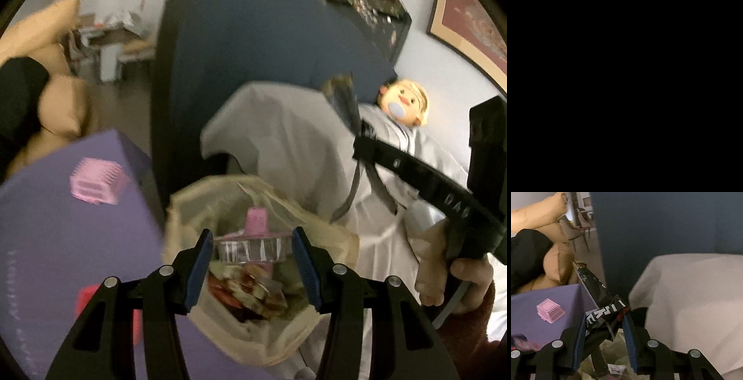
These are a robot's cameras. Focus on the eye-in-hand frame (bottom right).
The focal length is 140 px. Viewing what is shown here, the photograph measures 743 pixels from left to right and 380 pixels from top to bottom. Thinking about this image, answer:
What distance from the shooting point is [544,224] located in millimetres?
939

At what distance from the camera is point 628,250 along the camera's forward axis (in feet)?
1.363

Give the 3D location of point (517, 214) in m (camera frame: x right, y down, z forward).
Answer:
(-0.899, -0.614, 0.825)

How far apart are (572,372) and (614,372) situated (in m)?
0.293

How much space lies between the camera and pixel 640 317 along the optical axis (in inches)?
21.17

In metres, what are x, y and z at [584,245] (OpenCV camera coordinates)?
(-0.928, -0.894, 3.001)

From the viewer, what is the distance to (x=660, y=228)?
14.73 inches

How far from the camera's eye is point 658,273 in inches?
13.08

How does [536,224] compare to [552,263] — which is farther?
[536,224]

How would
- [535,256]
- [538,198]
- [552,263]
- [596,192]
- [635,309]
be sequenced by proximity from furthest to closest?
[538,198] → [535,256] → [552,263] → [635,309] → [596,192]

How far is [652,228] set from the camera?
0.375 metres

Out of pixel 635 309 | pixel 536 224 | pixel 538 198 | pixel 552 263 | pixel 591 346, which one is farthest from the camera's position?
pixel 538 198

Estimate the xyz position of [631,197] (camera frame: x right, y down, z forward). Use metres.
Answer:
(0.019, -0.235, 0.331)

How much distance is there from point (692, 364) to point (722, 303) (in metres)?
0.175

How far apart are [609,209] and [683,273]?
0.839 ft

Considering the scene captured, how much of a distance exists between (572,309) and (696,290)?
0.350 meters

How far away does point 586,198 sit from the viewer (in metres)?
4.534

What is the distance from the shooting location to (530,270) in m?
0.652

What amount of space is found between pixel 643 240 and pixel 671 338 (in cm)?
28.4

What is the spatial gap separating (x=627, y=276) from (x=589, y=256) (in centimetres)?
220.6

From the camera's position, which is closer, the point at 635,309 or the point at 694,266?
the point at 694,266

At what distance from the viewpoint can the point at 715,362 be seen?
213mm

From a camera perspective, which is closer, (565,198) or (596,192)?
(596,192)
